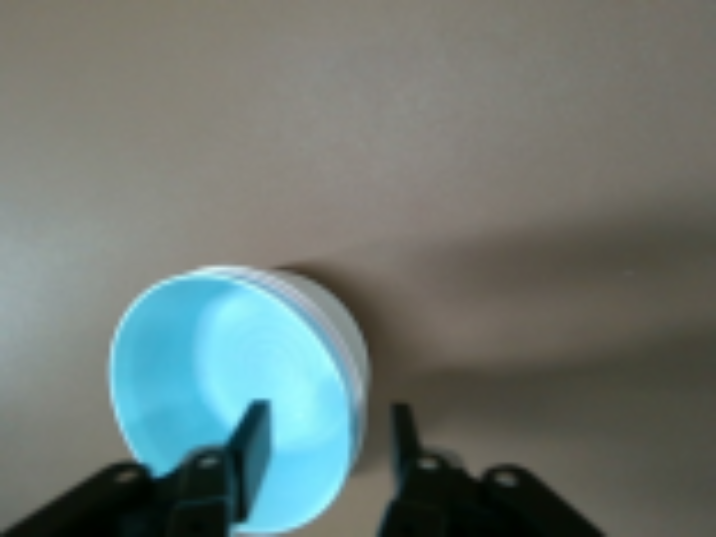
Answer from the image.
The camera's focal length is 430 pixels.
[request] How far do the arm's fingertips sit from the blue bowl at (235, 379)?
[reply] Approx. 90 mm.
